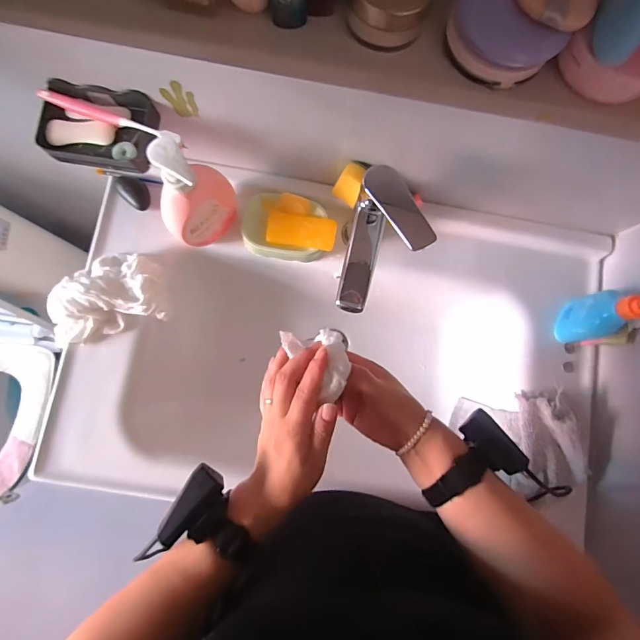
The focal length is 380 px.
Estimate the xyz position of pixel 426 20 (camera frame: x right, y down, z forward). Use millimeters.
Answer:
(72, -203, 255)

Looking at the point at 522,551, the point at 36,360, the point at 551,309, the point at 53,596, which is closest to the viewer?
the point at 522,551

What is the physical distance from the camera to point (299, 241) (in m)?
0.558

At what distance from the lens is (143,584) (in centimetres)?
32.3

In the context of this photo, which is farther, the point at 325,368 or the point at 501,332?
the point at 501,332

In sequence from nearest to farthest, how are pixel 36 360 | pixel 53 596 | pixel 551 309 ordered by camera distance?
1. pixel 551 309
2. pixel 36 360
3. pixel 53 596

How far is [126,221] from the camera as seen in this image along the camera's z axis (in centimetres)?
59.1

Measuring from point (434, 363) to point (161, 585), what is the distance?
0.536 metres

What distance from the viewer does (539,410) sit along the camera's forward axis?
56.4 centimetres

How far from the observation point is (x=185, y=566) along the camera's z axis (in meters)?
0.338

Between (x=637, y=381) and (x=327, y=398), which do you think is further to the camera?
(x=637, y=381)

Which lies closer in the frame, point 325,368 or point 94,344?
point 325,368

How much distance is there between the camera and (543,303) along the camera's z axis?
617mm

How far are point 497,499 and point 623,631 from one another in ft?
0.385

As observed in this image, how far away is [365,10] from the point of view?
0.796 feet

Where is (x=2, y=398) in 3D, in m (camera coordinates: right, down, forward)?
(-0.958, 0.237, 1.139)

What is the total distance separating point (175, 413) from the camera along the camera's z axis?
0.597 meters

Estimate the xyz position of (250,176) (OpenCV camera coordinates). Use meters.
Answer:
(-0.108, -0.224, 0.591)

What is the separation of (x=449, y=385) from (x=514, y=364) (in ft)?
0.382

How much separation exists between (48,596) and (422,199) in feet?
6.635

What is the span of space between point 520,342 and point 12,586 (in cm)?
201.9

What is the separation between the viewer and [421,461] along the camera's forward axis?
15.42 inches

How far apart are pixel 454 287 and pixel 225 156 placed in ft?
1.440
